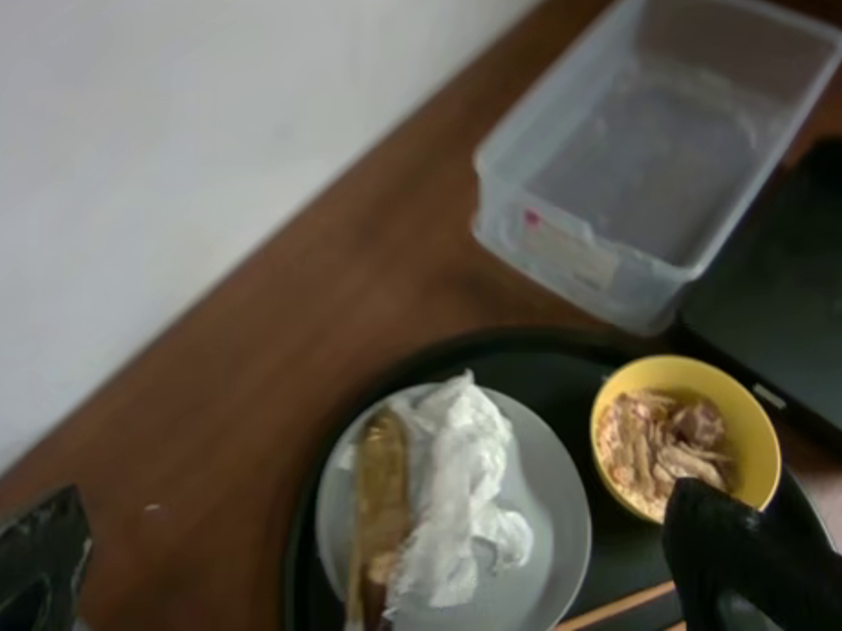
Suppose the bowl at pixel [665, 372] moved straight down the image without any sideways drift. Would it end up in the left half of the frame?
no
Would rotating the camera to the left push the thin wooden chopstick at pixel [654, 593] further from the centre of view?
yes
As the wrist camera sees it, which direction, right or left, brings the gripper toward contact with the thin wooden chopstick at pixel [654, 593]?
right
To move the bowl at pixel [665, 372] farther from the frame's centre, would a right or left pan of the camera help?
left
